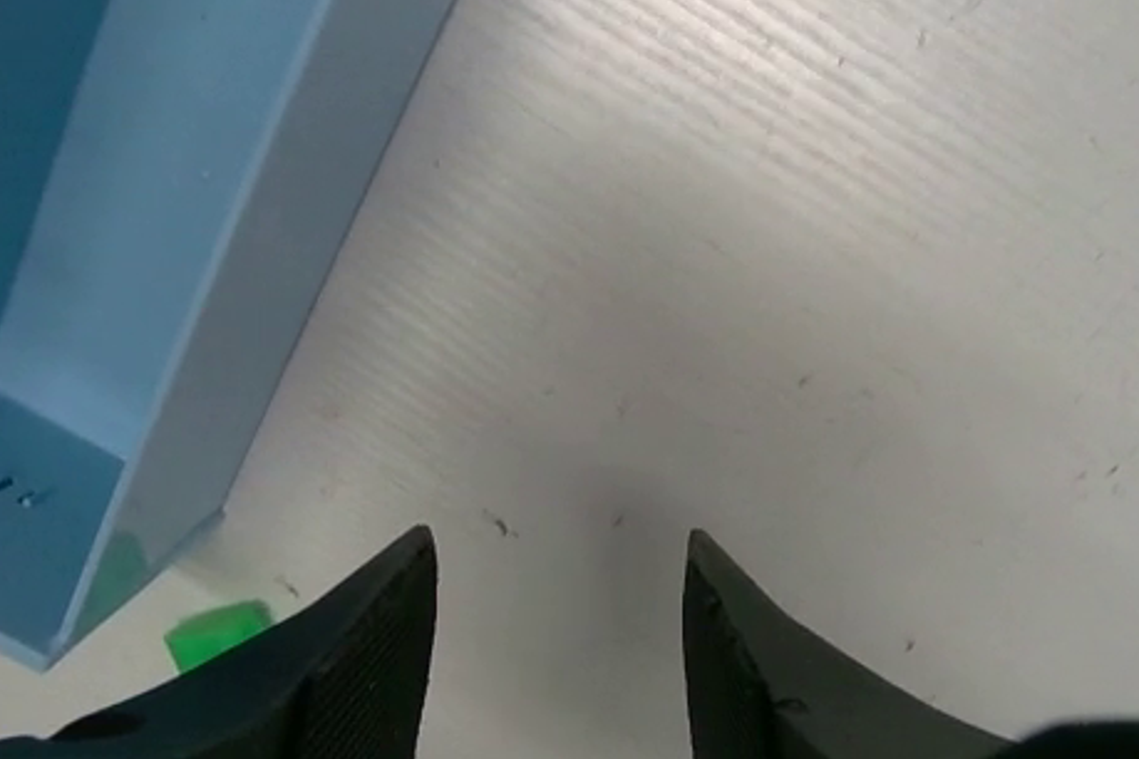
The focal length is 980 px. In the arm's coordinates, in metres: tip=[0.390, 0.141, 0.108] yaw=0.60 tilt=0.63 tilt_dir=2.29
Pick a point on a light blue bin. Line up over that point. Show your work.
Light blue bin: at (120, 65)
Going straight down, the gripper lands at: (608, 410)
Offset right in the image ~ -0.114 m
Offset up in the image ~ 0.080 m
Image right, in the arm's axes = (cos(yaw), sin(yaw)) = (cos(0.60), sin(0.60)) = (0.825, 0.565)
Image up, in the arm's axes = (-sin(yaw), cos(yaw)) = (-0.565, 0.825)
Move = offset right * image right + offset up * image up = -0.114 * (0.825, 0.565) + 0.080 * (-0.565, 0.825) = (-0.139, 0.002) m
Goal = tip + move = (0.390, 0.141) + (-0.139, 0.002) = (0.251, 0.143) m
Distance to move = sqrt((-0.139)**2 + 0.002**2) = 0.139 m
Lined up already (within 0.02 m)? 0.139 >= 0.02, so no
